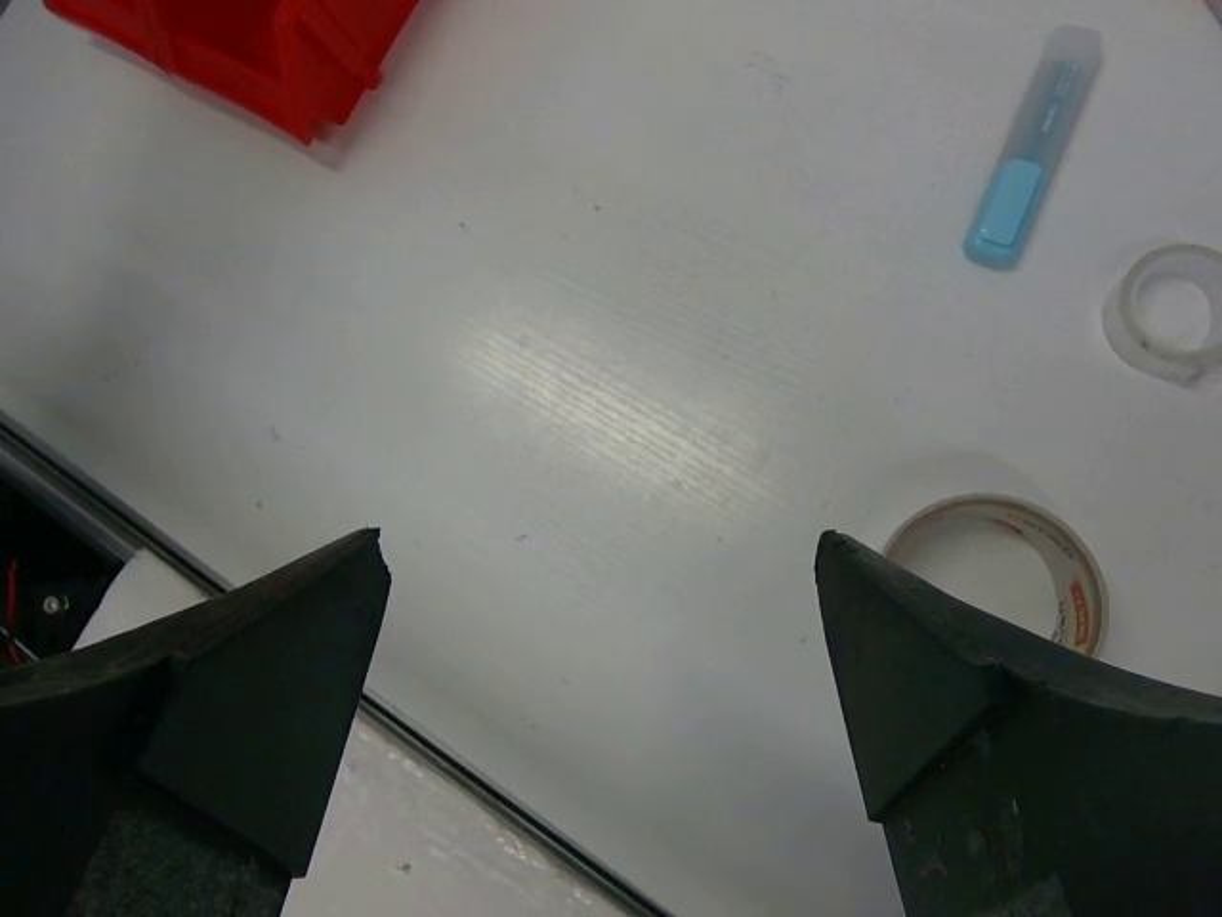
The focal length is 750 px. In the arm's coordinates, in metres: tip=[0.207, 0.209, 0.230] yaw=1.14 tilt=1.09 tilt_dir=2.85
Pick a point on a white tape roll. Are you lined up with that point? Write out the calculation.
White tape roll: at (1177, 262)
Spot straight below the gripper: (735, 581)
Error right in the picture ≈ 0.196 m
Error up in the picture ≈ 0.134 m
Picture right, in the arm's axes = (cos(yaw), sin(yaw)) = (cos(1.14), sin(1.14)) = (0.418, 0.909)
Picture up, in the arm's axes = (-sin(yaw), cos(yaw)) = (-0.909, 0.418)
Move = error right · picture right + error up · picture up = 0.196 · (0.418, 0.909) + 0.134 · (-0.909, 0.418) = (-0.040, 0.234) m
Target = tip + move = (0.207, 0.209) + (-0.040, 0.234) = (0.167, 0.443) m
Distance to move = √((-0.040)² + 0.234²) = 0.237 m
Lined up (within 0.02 m)? 0.237 ≥ 0.02, so no
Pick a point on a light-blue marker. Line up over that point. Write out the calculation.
Light-blue marker: at (1054, 100)
Spot straight below the gripper: (735, 581)
Error right in the picture ≈ 0.157 m
Error up in the picture ≈ 0.223 m
Picture right, in the arm's axes = (cos(yaw), sin(yaw)) = (cos(1.14), sin(1.14)) = (0.418, 0.909)
Picture up, in the arm's axes = (-sin(yaw), cos(yaw)) = (-0.909, 0.418)
Move = error right · picture right + error up · picture up = 0.157 · (0.418, 0.909) + 0.223 · (-0.909, 0.418) = (-0.137, 0.236) m
Target = tip + move = (0.207, 0.209) + (-0.137, 0.236) = (0.070, 0.445) m
Distance to move = √((-0.137)² + 0.236²) = 0.273 m
Lined up to begin with (within 0.02 m)? 0.273 ≥ 0.02, so no
